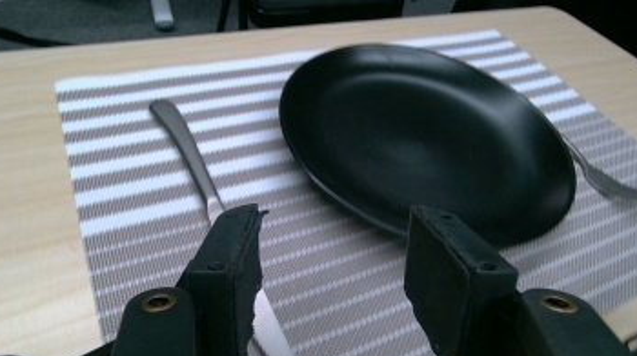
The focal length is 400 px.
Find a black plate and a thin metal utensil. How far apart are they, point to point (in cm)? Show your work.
Black plate: pixel (410, 131), depth ≈ 30.2 cm
Thin metal utensil: pixel (608, 186), depth ≈ 30.2 cm
Gap in the image plane ≈ 16.0 cm
Depth gap = 30.2 − 30.2 = 0.0 cm
Total distance = √(gap in the image plane² + depth gap²) = √(16.0² + 0.0²) = 16.0 cm
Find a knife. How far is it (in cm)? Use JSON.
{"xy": [272, 340], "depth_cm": 19.8}
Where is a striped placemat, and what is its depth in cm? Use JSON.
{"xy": [614, 249], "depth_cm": 26.8}
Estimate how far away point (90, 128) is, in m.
0.270
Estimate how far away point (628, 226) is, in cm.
28.4
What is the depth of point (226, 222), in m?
0.096
